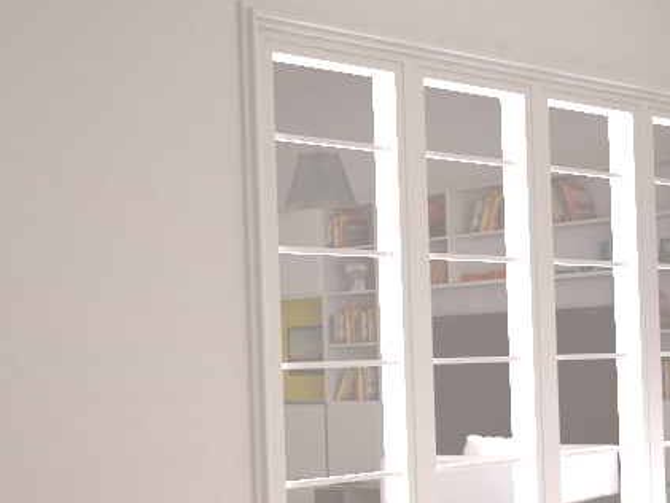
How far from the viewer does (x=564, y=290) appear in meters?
6.13

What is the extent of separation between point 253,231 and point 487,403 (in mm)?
1464

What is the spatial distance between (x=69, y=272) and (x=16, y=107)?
51 centimetres

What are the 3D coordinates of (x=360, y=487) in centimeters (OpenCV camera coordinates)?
(9, 86, 511)

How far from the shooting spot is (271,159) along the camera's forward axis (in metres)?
4.85

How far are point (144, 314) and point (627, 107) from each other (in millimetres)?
2951

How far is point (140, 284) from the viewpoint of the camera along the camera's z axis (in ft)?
14.4

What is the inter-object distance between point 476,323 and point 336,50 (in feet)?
4.18

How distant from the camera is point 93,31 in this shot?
170 inches

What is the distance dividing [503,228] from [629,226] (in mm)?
907

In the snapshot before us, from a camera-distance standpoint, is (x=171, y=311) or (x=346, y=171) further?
(x=346, y=171)

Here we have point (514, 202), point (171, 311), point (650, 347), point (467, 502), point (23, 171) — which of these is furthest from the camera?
point (650, 347)

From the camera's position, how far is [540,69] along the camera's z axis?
19.6ft

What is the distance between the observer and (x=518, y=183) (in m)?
5.94

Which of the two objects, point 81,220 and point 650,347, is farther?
point 650,347

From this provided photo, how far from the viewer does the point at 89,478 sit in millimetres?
4174

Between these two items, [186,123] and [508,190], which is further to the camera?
[508,190]

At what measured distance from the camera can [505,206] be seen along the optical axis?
5.87m

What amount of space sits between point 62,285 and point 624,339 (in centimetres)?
310

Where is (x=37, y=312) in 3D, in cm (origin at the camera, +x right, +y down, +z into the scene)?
(-87, 18, 408)

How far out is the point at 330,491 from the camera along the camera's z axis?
4998mm

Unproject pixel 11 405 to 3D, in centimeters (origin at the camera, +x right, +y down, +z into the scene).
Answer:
(-93, 44, 399)

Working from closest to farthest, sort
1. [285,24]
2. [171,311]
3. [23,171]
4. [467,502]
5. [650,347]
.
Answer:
1. [23,171]
2. [171,311]
3. [285,24]
4. [467,502]
5. [650,347]
